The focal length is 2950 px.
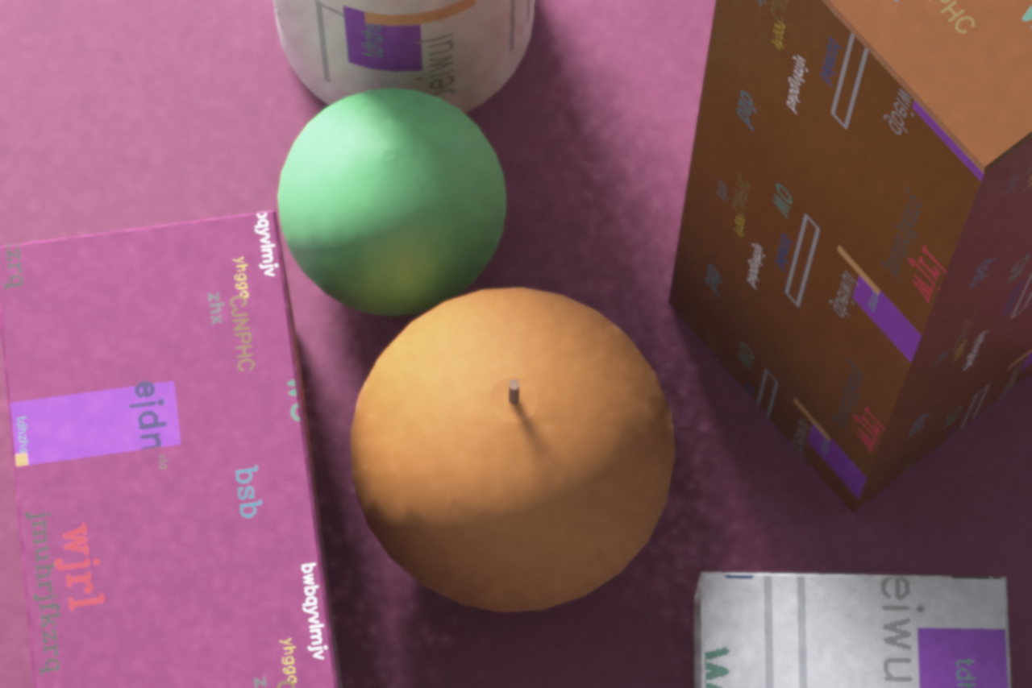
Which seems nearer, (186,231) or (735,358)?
(186,231)

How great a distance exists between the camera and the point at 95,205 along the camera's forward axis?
0.766 metres

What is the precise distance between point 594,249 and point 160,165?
115 millimetres

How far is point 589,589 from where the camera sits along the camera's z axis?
695 mm

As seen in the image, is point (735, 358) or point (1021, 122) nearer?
point (1021, 122)

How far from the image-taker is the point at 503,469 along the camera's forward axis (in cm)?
66.8

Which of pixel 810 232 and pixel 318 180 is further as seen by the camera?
pixel 318 180

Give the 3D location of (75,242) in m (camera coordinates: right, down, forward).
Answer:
(-0.102, -0.023, 0.680)

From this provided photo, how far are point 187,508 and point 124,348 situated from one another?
41 mm

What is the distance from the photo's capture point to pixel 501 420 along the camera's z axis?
670 millimetres

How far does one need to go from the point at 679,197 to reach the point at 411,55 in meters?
0.083

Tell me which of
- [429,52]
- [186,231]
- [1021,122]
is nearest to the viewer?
[1021,122]

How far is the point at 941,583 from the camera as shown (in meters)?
0.705

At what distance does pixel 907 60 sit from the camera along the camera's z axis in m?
0.551

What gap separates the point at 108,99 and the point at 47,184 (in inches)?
1.12

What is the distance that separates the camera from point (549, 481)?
2.197ft

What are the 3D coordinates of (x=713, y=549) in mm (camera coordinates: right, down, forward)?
(49, 51, 734)

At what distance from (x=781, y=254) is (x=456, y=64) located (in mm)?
124

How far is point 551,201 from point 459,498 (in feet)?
0.403

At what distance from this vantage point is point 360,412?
2.276 feet

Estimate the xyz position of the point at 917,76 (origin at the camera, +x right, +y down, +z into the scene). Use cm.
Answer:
(7.5, -5.0, 55.0)

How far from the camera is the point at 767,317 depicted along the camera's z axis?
2.290ft

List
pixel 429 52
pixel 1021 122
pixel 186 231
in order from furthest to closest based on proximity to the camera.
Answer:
pixel 429 52 > pixel 186 231 > pixel 1021 122
